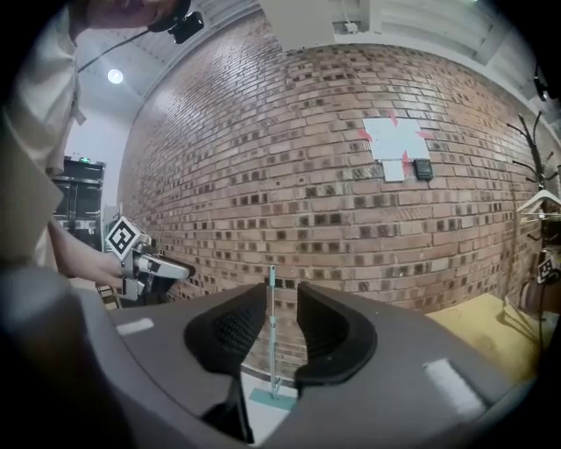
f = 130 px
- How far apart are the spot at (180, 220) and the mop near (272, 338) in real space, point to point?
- 41.6 inches
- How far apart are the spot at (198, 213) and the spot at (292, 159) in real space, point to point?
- 27.5 inches
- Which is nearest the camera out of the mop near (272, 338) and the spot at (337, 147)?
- the spot at (337, 147)
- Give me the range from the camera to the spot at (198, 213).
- 32.2 inches
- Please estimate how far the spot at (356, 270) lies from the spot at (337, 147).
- 21.5 inches
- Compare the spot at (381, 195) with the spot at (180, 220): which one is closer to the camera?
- the spot at (381, 195)
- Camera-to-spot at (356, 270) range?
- 19.8 inches
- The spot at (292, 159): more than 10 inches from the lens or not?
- yep
